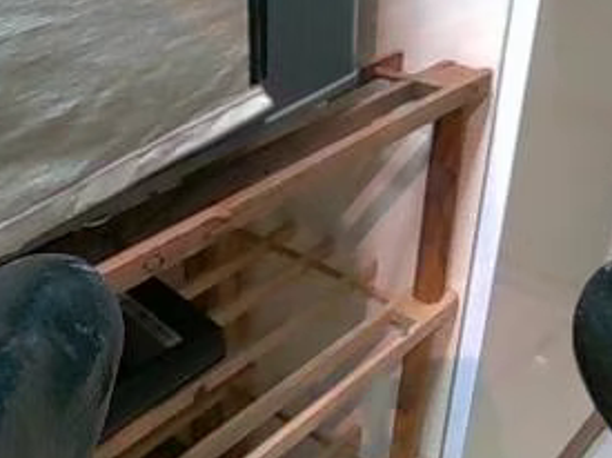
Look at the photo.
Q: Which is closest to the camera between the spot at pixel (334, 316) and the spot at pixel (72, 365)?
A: The spot at pixel (72, 365) is in front.
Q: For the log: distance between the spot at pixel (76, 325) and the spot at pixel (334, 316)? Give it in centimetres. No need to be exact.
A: Looks like 61cm.
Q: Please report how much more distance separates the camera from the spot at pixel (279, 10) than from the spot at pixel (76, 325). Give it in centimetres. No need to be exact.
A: The gap is 34cm.
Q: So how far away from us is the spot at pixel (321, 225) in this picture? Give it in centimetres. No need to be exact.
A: That's 71cm.
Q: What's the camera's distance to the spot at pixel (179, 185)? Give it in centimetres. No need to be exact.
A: 43cm from the camera.
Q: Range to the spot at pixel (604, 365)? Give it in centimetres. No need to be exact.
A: I'd estimate 10cm.
